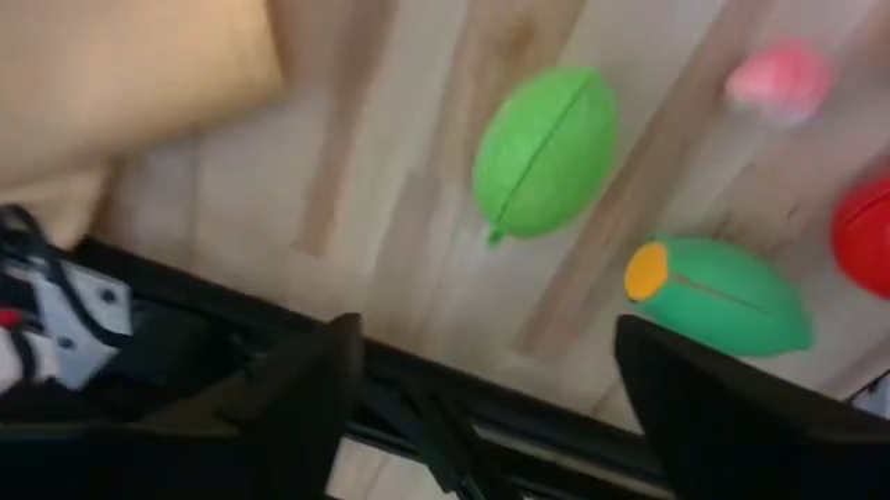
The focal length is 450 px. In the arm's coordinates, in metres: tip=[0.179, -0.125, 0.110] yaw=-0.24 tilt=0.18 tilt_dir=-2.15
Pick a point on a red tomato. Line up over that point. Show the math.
Red tomato: pixel (867, 238)
Spot straight below the gripper: (487, 188)
Gap right in the image: about 0.162 m
Gap up in the image: about -0.017 m
Image right, in the arm's axes = (cos(yaw), sin(yaw)) = (cos(-0.24), sin(-0.24)) = (0.971, -0.238)
Image up, in the arm's axes = (-sin(yaw), cos(yaw)) = (0.238, 0.971)
Move = gap right * image right + gap up * image up = 0.162 * (0.971, -0.238) + (-0.017) * (0.238, 0.971) = (0.153, -0.055) m
New position = tip + move = (0.179, -0.125) + (0.153, -0.055) = (0.332, -0.180) m
Length of the move = sqrt(0.153^2 + (-0.055)^2) = 0.163 m
Lined up to begin with (within 0.02 m)? 0.163 >= 0.02, so no
